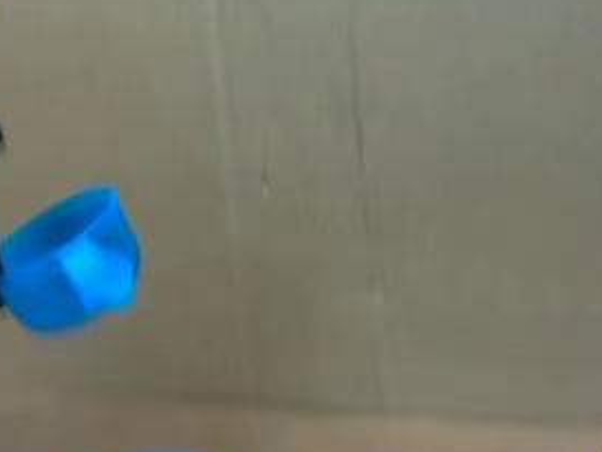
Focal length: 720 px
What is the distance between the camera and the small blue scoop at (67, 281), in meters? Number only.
0.381

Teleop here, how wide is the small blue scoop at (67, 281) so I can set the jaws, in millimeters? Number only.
81

